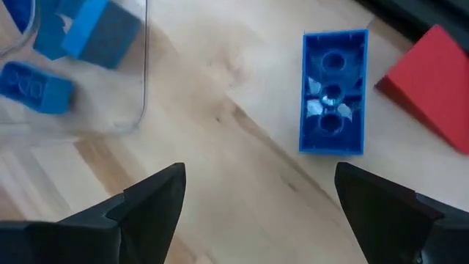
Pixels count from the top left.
In pixel coordinates, is x of the loose blue block at (334, 92) minus x of the red block at (431, 83) negative or positive?
Negative.
If you stood behind the lens, would the loose blue block at (334, 92) be on your right compared to the red block at (431, 83)?
No.
